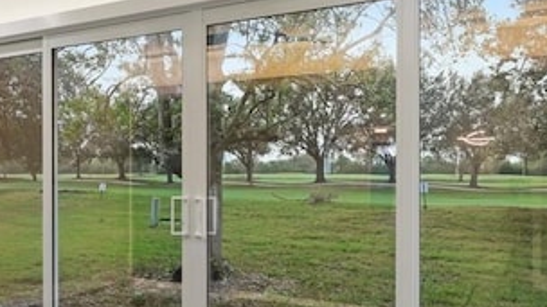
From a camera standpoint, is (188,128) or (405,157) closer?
(405,157)

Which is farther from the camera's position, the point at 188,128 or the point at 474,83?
the point at 188,128

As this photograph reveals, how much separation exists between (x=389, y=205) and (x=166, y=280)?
1.48m

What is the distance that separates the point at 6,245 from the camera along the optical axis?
3.84 meters

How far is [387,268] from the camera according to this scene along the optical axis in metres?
2.66

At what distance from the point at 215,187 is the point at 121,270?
95cm

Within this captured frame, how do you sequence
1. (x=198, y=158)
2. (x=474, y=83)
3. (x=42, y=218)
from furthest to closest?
(x=42, y=218) → (x=198, y=158) → (x=474, y=83)

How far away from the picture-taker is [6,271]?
3839mm

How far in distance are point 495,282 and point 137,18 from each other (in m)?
2.47

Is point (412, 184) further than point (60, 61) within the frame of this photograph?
No

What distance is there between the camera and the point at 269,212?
2960 mm

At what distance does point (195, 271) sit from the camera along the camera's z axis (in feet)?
10.0

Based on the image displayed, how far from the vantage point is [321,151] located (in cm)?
283

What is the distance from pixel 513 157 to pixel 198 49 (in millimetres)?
1748

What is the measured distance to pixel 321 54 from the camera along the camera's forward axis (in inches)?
112

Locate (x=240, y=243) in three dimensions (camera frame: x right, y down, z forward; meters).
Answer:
(-0.20, 0.53, 3.03)

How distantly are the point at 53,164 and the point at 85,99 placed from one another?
521 mm

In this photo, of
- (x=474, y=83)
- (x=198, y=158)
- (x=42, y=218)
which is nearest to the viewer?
(x=474, y=83)

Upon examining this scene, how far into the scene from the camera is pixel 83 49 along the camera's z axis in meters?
3.51

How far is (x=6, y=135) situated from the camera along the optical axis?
12.6 ft

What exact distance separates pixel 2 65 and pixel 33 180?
928 mm

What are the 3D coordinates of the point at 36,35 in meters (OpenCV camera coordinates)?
(-1.66, -0.83, 3.56)

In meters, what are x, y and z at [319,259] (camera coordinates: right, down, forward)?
(0.24, 0.58, 2.86)
